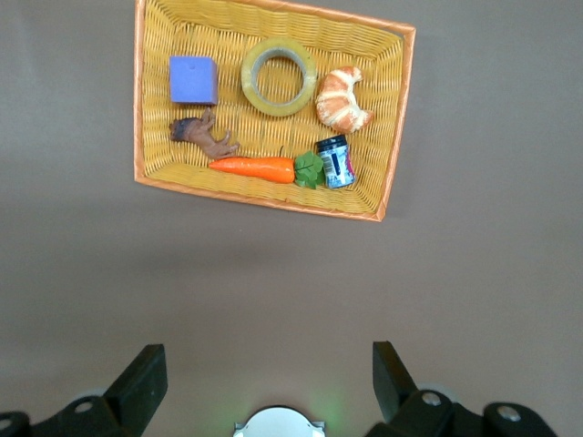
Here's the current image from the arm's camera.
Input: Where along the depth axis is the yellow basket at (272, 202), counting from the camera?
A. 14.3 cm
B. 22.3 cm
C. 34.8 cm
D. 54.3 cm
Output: D.
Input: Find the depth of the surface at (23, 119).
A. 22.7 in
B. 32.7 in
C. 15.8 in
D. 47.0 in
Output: A.
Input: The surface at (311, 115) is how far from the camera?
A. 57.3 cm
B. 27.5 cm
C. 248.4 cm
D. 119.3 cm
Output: A.
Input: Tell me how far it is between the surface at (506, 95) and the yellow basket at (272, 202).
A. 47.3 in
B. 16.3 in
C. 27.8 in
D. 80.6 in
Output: B.
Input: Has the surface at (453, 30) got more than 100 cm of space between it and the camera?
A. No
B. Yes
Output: A.
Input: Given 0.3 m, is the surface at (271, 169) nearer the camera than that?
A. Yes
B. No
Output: B.
